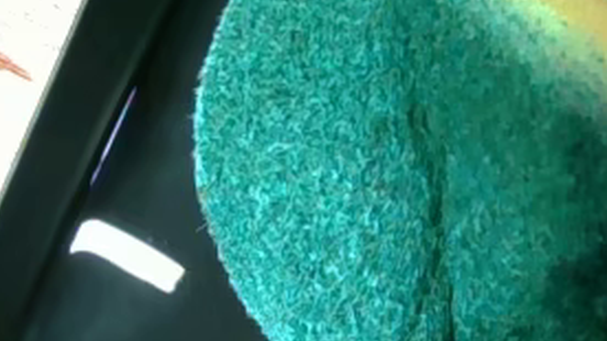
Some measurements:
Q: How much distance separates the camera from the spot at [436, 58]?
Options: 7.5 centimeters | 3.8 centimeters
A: 7.5 centimeters
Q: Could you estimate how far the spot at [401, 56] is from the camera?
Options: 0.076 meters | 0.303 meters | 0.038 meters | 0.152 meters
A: 0.076 meters
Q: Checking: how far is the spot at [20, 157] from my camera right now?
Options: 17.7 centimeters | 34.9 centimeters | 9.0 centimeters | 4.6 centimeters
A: 17.7 centimeters
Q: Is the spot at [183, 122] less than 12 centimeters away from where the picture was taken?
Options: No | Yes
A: No
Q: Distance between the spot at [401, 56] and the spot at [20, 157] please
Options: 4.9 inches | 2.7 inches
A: 4.9 inches
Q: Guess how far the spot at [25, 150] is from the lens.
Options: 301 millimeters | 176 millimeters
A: 176 millimeters
